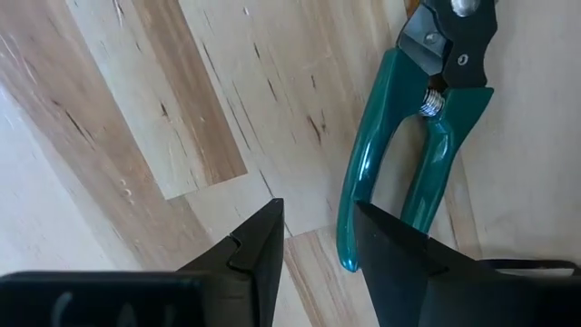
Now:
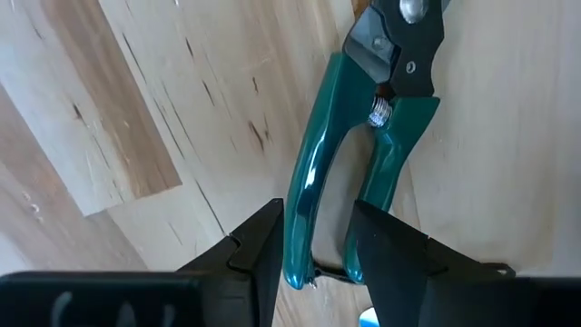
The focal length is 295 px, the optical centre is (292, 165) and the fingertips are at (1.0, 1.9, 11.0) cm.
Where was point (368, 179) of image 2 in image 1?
[420, 169]
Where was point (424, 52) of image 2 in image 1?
[476, 44]
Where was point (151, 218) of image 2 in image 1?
[220, 203]
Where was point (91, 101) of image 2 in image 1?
[175, 100]
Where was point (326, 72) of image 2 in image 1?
[380, 68]
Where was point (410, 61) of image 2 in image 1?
[463, 54]
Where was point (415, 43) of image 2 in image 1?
[467, 36]
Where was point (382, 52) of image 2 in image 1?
[434, 46]
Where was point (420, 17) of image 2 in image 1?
[472, 10]
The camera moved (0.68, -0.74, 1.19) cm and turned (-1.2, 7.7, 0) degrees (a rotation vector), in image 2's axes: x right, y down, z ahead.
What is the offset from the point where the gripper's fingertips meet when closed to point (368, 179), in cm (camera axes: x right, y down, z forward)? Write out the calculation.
Same point in image 1: (420, 169)
Lens distortion: small
Corrected for the turn = (420, 169) rotated by (1.2, -7.7, 0) degrees = (375, 163)
Parallax in y = 163 - 179 = -16 px
Pixels from centre = 163 - 165 = -2 px
Depth = (focal length * move down - pixels from centre * move ahead) / parallax = (295 * (-0.74) - (-2) * 1.19) / (-16) = (-218.3 - (-2.38)) / (-16) = -215.92 / (-16) = 13.5 cm
Right of the camera = (x - centre x) * depth / focal length = (368 - 292) * 13.5 / 295 = 3.5 cm
Down from the camera = (y - centre y) * depth / focal length = (179 - 165) * 13.5 / 295 = 0.6 cm
Offset = (right, down, depth) - fingertips = (3.5, 0.6, 13.5) - (1.0, 1.9, 11.0) = (2.5, -1.3, 2.5) cm
Would the fingertips close on that exact spot? no
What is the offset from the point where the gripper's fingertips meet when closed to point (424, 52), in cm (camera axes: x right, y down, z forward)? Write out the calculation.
Same point in image 1: (476, 44)
Lens distortion: small
Corrected for the turn = (476, 44) rotated by (1.2, -7.7, 0) degrees = (426, 45)
Parallax in y = 45 - 52 = -7 px, too small to triangulate
Estimated depth ≈ 11.2 cm
Right of the camera = (x - centre x) * depth / focal length = (424 - 292) * 11.2 / 295 = 5.0 cm
Down from the camera = (y - centre y) * depth / focal length = (52 - 165) * 11.2 / 295 = -4.3 cm
Offset = (right, down, depth) - fingertips = (5.0, -4.3, 11.2) - (1.0, 1.9, 11.0) = (4.0, -6.2, 0.2) cm
Would the fingertips close on that exact spot? no
